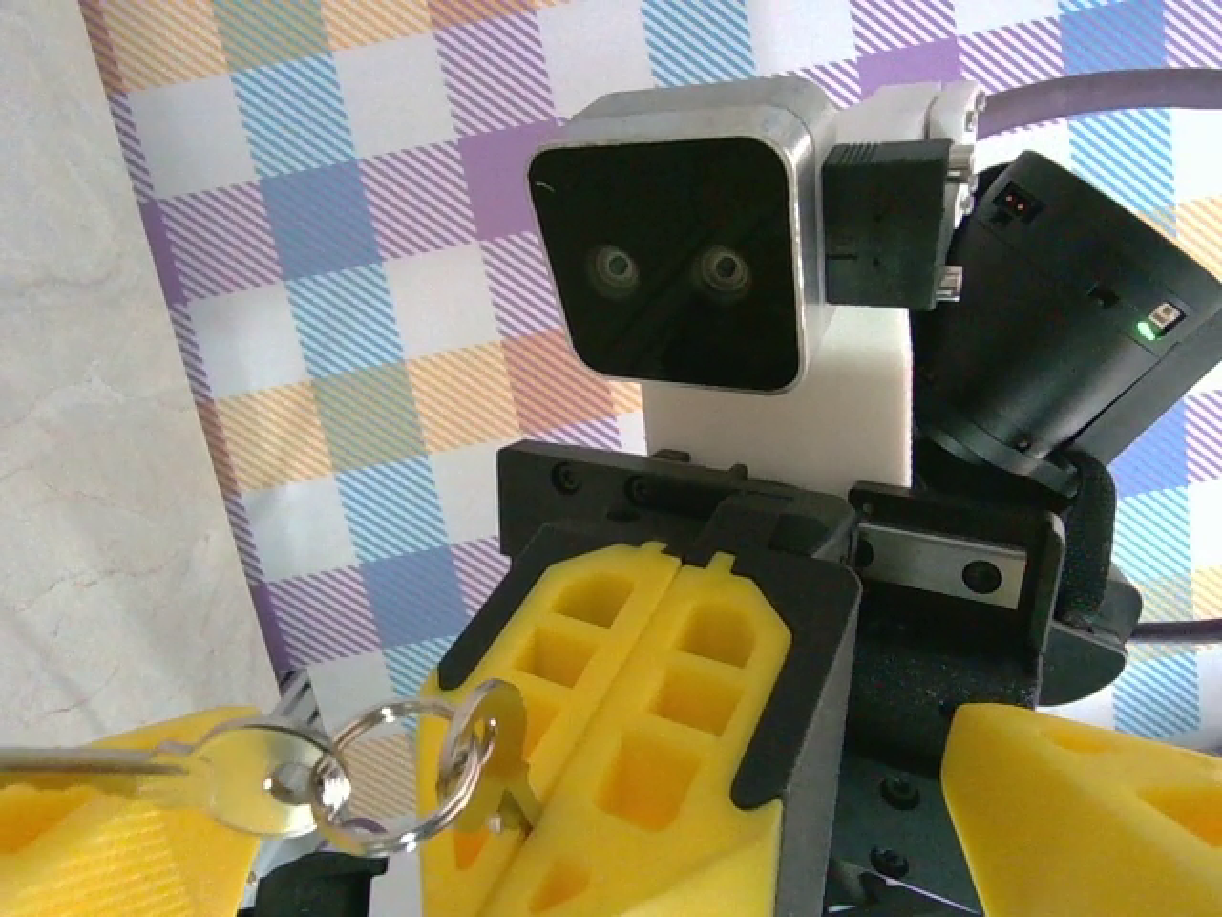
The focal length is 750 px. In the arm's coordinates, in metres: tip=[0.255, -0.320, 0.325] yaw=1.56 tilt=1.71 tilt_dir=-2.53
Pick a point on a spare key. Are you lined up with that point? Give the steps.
Spare key: at (239, 774)
Going straight down, the gripper lands at: (606, 744)
Offset right in the image ~ -0.008 m
Offset up in the image ~ -0.014 m
Image right, in the arm's axes = (cos(yaw), sin(yaw)) = (cos(1.56), sin(1.56)) = (0.011, 1.000)
Image up, in the arm's axes = (-sin(yaw), cos(yaw)) = (-1.000, 0.011)
Move = offset right * image right + offset up * image up = -0.008 * (0.011, 1.000) + (-0.014) * (-1.000, 0.011) = (0.014, -0.008) m
New position = tip + move = (0.255, -0.320) + (0.014, -0.008) = (0.269, -0.328) m
Length of the move = sqrt(0.014**2 + (-0.008)**2) = 0.016 m
Lined up (within 0.02 m)? 0.016 < 0.02, so yes
